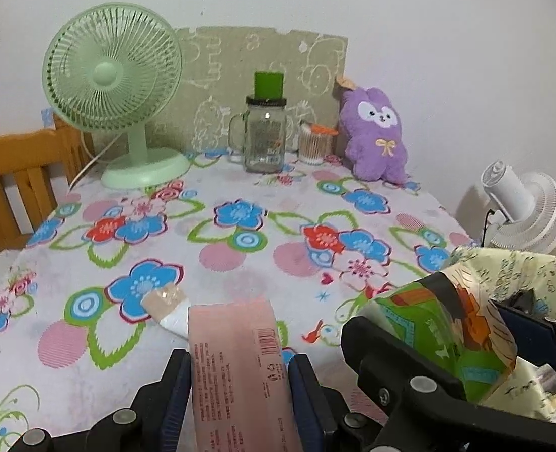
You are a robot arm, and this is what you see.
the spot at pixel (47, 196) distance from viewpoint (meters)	0.609
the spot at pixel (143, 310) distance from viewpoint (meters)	0.269
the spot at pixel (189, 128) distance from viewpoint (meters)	0.639
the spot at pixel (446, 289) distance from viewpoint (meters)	0.114
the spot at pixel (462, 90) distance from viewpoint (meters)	0.654
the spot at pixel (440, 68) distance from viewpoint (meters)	0.622
